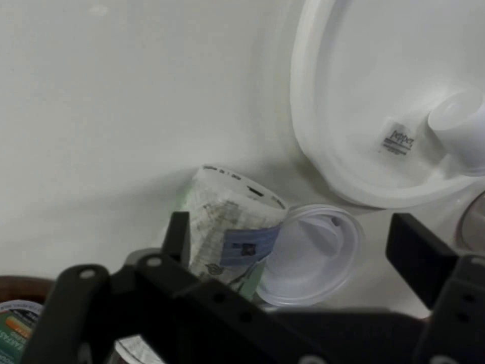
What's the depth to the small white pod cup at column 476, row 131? 25.4 centimetres
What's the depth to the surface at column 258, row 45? 21.8 centimetres
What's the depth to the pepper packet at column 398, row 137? 28.1 centimetres
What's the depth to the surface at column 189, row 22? 20.0 centimetres
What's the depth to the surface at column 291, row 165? 26.6 centimetres
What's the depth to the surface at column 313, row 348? 7.4 centimetres
